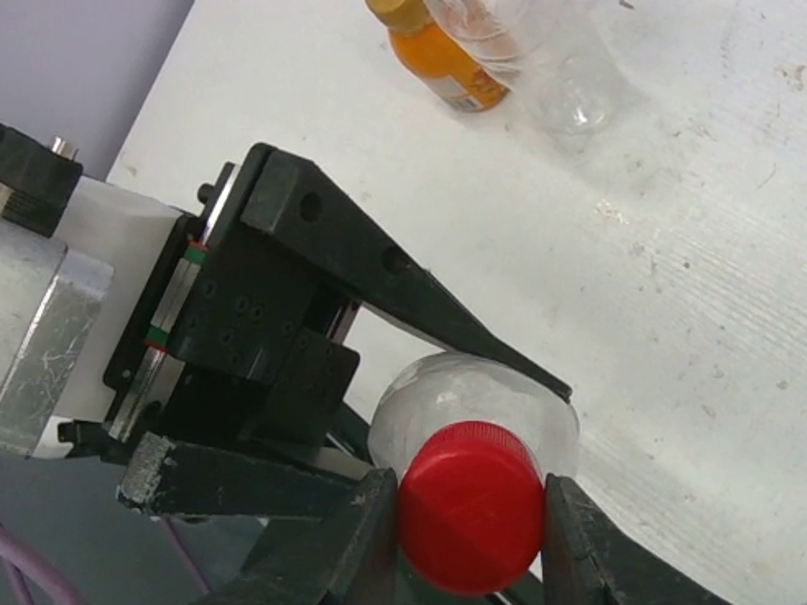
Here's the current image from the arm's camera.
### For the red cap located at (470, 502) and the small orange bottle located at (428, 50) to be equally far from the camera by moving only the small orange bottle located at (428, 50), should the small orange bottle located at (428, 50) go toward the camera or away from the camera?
toward the camera

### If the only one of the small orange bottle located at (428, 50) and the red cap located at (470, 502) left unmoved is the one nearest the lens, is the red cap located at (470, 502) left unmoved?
yes

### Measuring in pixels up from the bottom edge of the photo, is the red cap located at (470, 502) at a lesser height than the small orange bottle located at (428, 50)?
yes

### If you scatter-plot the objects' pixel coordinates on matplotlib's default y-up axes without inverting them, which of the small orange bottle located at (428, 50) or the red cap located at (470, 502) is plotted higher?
the red cap

